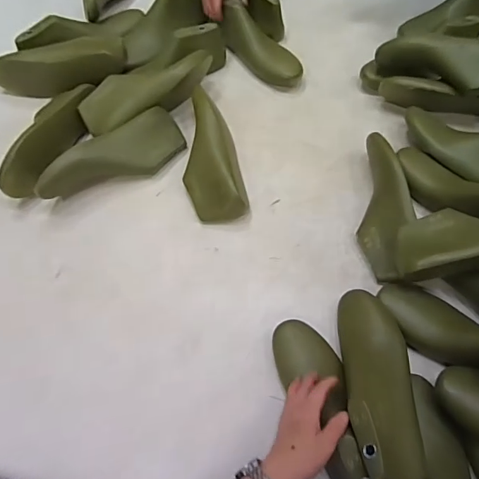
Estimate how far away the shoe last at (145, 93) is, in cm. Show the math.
Edges: (79, 112), (212, 61)
Real size ≈ 26.3 cm
Size in the image = √((212 − 79)² + (112 − 61)²) = 142 px
Focal length ≈ 430 px
Distance from the camera = focal length × real size ÷ size in the image = 430 × 26.3 ÷ 142 = 79.6 cm
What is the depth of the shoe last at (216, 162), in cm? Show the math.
Edges: (194, 89), (227, 222)
Real size ≈ 23.9 cm
Size in the image = √((227 − 194)² + (222 − 89)²) = 137 px
Distance from the camera = focal length × real size ÷ size in the image = 430 × 23.9 ÷ 137 = 75.0 cm
